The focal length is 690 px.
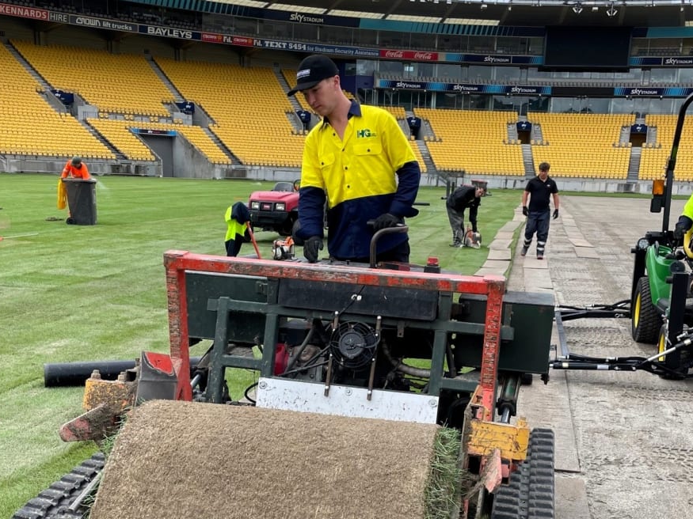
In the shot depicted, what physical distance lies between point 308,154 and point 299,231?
0.46 meters

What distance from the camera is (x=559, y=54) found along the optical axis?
4837cm

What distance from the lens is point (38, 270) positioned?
894 centimetres

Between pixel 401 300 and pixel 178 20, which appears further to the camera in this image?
pixel 178 20

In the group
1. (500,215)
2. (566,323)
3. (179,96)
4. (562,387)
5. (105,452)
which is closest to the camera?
(105,452)

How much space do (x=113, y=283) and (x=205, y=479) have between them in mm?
6351

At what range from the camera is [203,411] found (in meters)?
2.66

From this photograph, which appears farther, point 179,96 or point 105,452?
point 179,96

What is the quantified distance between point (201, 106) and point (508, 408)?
44.5 metres

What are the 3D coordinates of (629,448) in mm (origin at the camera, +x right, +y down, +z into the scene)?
(1700, 1136, 4087)

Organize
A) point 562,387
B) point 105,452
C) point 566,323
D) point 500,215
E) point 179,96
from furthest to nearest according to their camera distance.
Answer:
point 179,96 > point 500,215 > point 566,323 > point 562,387 > point 105,452

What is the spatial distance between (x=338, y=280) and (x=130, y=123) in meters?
40.5

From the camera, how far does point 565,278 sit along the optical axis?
10.3 metres

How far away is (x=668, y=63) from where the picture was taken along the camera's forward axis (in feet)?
156

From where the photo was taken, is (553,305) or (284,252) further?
(284,252)

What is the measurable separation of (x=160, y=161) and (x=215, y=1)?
45.8 feet

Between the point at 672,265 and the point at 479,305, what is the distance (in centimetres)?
280

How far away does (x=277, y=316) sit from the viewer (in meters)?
3.16

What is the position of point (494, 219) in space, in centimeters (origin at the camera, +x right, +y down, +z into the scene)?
(441, -119, 2036)

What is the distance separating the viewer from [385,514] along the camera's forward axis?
7.35ft

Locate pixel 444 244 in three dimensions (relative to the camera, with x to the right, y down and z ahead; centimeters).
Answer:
(197, -31, 1376)

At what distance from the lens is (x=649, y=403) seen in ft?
16.1

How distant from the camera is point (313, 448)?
2435 mm
